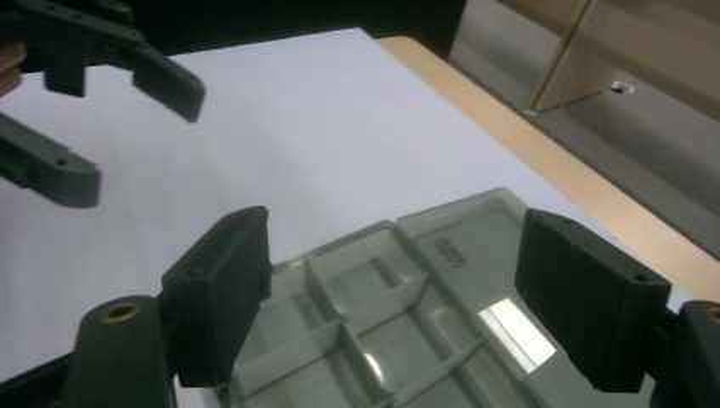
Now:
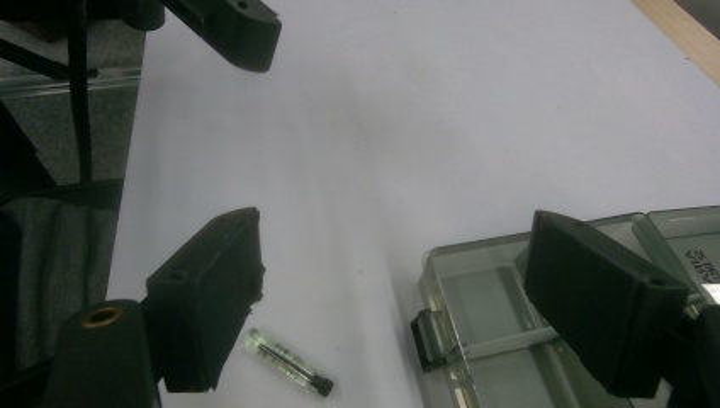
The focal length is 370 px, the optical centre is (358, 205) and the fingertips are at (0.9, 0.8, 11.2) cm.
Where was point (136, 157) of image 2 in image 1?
out of view
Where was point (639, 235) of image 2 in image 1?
[397, 238]
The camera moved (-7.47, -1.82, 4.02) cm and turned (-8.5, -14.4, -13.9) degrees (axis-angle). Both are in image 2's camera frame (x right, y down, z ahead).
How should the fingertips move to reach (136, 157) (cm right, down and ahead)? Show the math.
Same point in image 1: out of view, so can't triangulate
Depth ≈ 25.5 cm
Right of the camera = (x - centre x) * depth / focal length = (136 - 358) * 25.5 / 370 = -15.3 cm
Down from the camera = (y - centre y) * depth / focal length = (157 - 205) * 25.5 / 370 = -3.3 cm
From the fingertips = (right, down, depth) - fingertips = (-15.3, -3.3, 25.5) - (0.9, 0.8, 11.2) = (-16.2, -4.1, 14.3) cm
Is that point where the fingertips would close? no
